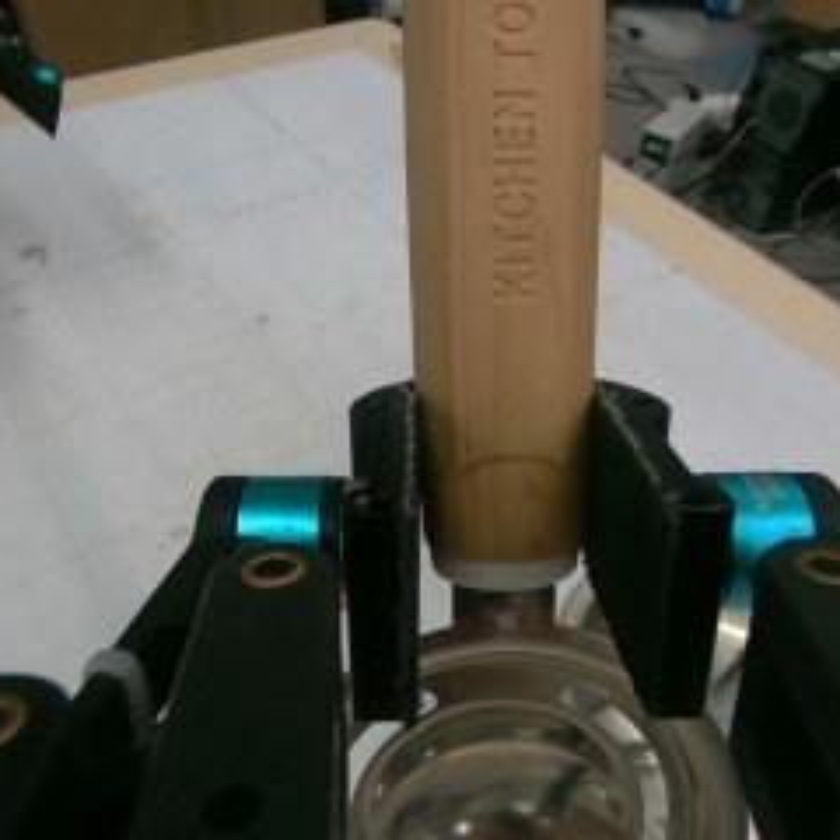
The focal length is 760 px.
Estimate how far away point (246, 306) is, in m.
0.440
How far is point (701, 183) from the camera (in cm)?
170.5
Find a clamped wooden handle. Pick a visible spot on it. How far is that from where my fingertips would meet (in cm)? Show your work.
Where the fingertips would meet: at (482, 463), depth ≈ 11.2 cm
Clamped wooden handle: at (505, 264), depth ≈ 9.2 cm
Ahead = object depth − fingertip depth = 9.2 − 11.2 = -2.0 cm
Right of the fingertips ≈ 0.1 cm
Down from the fingertips ≈ -2.5 cm
Straight-line distance = √(ahead² + right² + down²) = √((-2.0)² + 0.1² + (-2.5)²) = 3.2 cm
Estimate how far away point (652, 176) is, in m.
1.702
